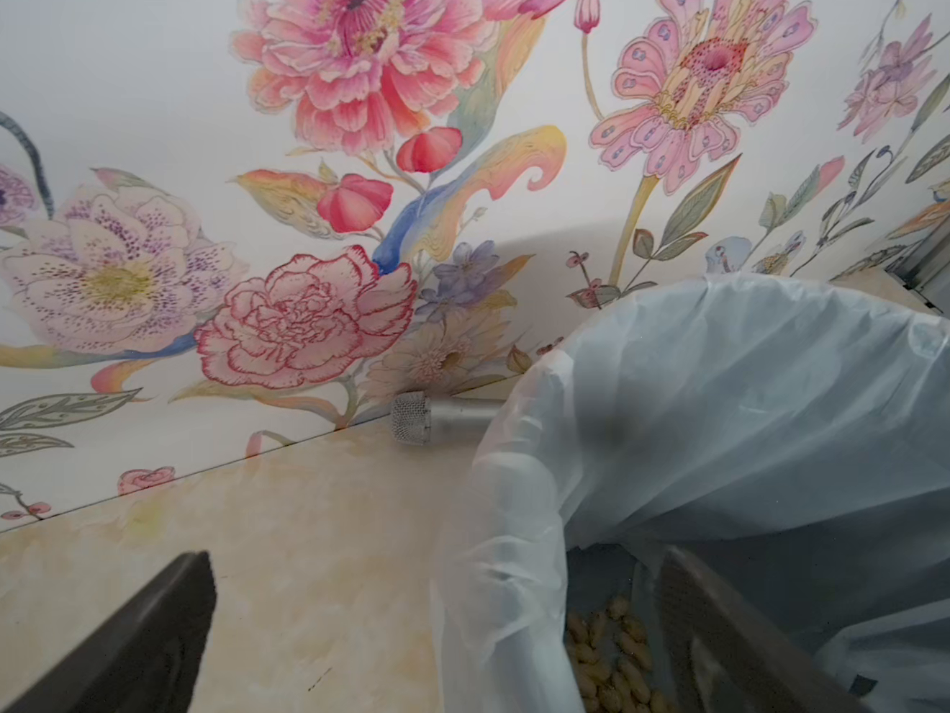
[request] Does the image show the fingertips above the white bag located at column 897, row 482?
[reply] no
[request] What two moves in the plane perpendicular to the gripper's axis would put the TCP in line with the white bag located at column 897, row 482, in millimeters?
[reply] right 218 mm, down 84 mm
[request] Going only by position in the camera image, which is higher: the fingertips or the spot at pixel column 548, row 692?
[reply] the fingertips
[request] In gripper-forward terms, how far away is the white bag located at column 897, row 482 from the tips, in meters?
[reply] 0.106 m
